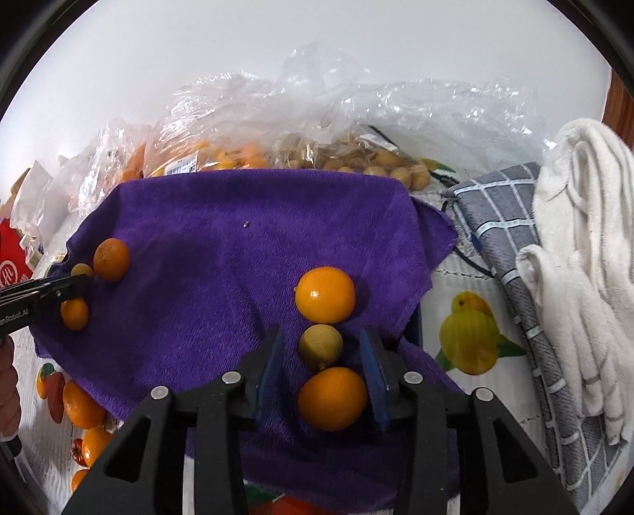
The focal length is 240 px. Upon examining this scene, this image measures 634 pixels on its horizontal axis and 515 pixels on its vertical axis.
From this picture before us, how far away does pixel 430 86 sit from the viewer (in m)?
0.14

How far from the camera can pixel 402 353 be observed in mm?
111

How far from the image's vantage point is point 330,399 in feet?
0.31

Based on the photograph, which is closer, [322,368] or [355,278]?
[322,368]

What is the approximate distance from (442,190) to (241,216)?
0.19 meters

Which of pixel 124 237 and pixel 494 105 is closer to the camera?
pixel 494 105

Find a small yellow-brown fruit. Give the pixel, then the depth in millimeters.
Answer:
[320, 345], 117 millimeters

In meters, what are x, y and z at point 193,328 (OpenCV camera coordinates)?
(-0.085, 0.039, 0.143)

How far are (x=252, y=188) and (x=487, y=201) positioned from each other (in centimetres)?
20.4

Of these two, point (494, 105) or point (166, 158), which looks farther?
point (166, 158)

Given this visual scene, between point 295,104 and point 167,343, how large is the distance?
243 millimetres

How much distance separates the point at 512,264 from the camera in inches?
5.31

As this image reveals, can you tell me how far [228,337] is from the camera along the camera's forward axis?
0.459 ft

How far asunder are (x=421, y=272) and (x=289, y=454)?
12.1 centimetres

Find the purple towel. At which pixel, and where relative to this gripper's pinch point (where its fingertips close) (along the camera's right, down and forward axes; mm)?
(222,253), offset (-79, -49, 51)

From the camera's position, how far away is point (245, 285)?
0.533 feet

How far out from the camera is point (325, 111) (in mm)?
203

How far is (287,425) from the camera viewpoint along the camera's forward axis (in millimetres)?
109

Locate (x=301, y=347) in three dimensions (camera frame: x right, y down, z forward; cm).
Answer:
(-1.1, 4.1, 12.3)
